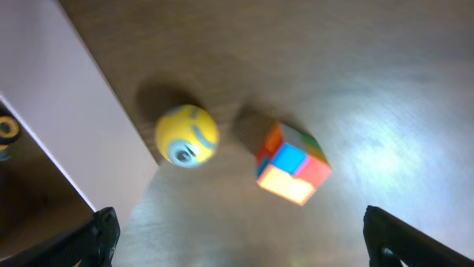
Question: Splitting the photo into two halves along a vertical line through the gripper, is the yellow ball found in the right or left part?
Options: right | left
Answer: left

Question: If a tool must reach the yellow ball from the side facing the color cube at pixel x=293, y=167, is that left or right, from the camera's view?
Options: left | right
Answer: right

